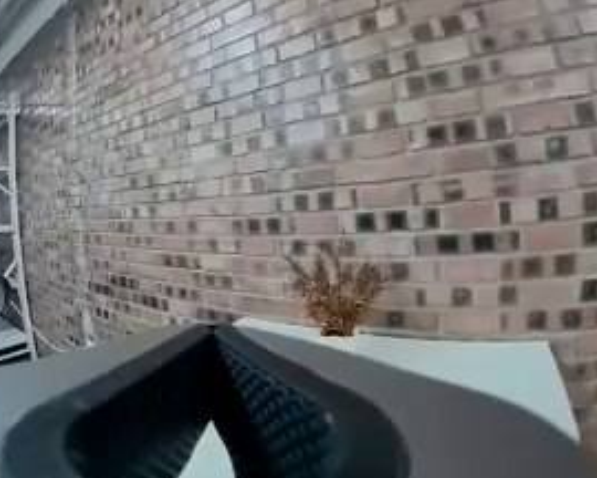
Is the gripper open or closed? The fingertips look closed together.
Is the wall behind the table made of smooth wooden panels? No, it's a brick wall.
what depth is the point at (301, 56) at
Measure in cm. 81.6 centimetres from the camera.
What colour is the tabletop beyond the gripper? White
